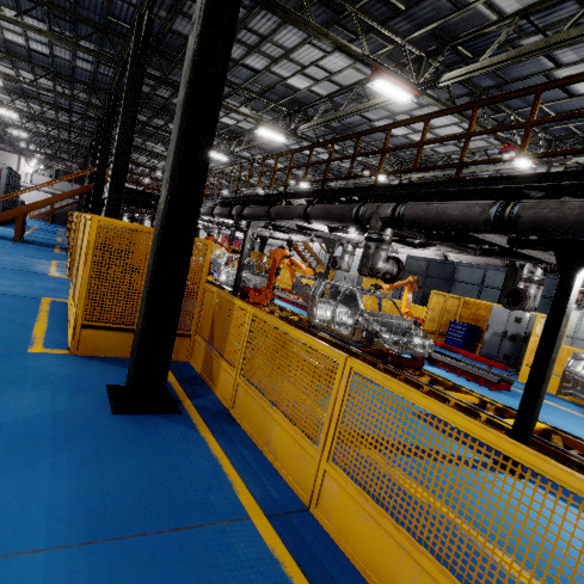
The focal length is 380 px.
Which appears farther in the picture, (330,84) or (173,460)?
(330,84)

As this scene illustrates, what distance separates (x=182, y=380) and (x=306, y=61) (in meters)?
12.6

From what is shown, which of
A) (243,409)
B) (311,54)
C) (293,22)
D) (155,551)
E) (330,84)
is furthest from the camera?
(330,84)

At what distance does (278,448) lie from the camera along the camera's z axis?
163 inches

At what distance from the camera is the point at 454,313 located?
56.2ft

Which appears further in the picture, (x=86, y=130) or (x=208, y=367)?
(x=86, y=130)

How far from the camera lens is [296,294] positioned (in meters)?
12.6

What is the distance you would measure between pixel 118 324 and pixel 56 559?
175 inches

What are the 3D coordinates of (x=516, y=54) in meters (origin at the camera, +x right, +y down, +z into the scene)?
(5.24, -5.60, 9.64)

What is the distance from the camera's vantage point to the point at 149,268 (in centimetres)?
462

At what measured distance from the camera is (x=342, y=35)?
39.1ft

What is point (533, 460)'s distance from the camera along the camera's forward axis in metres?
2.15

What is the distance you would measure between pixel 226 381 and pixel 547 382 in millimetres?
4387

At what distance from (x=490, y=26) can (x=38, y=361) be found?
1270 centimetres

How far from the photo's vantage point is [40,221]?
159 ft

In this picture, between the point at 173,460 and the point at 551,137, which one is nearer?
the point at 173,460

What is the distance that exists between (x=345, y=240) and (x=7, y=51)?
740 inches

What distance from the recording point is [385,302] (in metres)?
18.0

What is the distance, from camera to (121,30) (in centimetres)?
1391

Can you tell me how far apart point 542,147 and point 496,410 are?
40.9 ft

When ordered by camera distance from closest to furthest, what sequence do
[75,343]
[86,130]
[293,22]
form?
[75,343], [293,22], [86,130]

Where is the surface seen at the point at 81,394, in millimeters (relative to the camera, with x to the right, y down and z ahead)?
(-2682, 1309, 4612)

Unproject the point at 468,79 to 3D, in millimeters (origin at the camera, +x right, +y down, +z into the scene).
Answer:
(5631, -6858, 13037)
